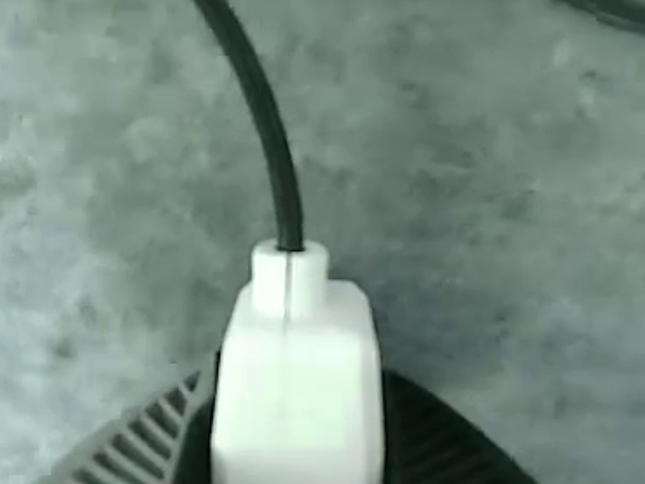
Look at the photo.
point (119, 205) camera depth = 5.3 in
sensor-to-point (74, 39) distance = 5.0 in
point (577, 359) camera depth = 5.6 in
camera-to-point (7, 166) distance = 5.2 in
